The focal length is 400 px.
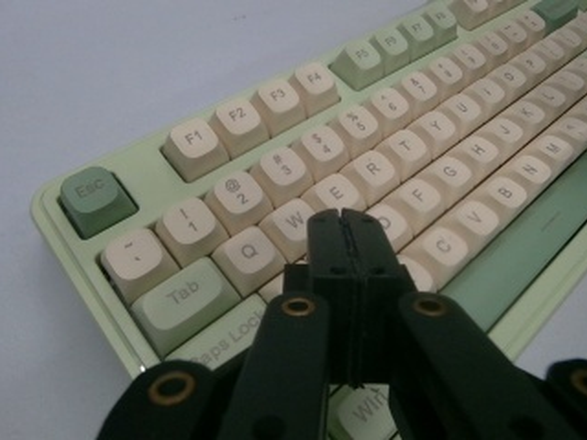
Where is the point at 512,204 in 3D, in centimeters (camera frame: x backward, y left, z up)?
(-14.4, -8.0, 0.6)

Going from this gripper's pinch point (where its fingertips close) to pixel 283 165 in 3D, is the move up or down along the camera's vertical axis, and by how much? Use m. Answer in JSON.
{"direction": "up", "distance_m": 0.027}

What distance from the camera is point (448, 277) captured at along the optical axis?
5.10 inches

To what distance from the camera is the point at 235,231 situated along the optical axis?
0.435 ft

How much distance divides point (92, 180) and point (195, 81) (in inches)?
4.26

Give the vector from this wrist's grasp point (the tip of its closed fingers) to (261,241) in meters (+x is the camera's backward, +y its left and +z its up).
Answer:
(-0.014, 0.021, 0.001)

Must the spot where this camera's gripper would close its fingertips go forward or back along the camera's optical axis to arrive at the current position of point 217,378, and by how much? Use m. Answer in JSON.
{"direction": "back", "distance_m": 0.054}

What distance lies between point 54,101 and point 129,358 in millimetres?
151

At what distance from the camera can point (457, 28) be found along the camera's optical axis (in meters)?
0.210

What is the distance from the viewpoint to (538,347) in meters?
0.146

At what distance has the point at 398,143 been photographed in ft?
0.508

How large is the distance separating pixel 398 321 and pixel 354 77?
132 millimetres

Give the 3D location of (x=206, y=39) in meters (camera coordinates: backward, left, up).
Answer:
(-0.236, 0.052, 0.107)

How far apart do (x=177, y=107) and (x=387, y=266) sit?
162 millimetres

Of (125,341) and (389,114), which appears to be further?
(389,114)

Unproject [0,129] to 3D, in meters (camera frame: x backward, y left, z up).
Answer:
(-0.188, 0.138, 0.043)

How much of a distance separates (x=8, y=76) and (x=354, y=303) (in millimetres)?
227

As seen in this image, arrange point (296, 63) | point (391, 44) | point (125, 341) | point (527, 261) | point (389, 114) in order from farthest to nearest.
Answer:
point (296, 63)
point (391, 44)
point (389, 114)
point (527, 261)
point (125, 341)

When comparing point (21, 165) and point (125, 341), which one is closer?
point (125, 341)

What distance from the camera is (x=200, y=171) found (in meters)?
0.142

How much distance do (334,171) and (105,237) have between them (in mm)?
82

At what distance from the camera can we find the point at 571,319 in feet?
0.500

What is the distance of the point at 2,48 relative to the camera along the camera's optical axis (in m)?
0.219

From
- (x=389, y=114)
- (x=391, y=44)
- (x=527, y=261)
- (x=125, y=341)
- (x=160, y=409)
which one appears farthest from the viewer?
(x=391, y=44)

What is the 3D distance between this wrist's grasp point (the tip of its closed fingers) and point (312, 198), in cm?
3.0

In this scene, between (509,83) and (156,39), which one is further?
(156,39)

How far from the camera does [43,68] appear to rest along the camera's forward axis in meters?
0.212
